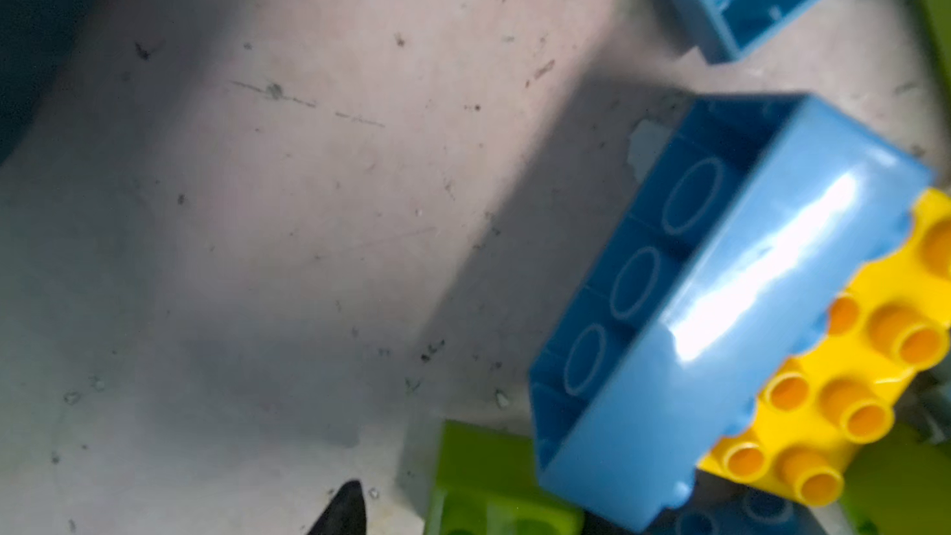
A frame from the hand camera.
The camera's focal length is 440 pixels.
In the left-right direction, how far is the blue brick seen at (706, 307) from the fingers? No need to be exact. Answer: right by 0.03 m
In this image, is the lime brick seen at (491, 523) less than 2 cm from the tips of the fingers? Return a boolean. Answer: true
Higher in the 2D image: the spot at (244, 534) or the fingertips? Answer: the fingertips
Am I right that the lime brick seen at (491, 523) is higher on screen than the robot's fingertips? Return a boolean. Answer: false
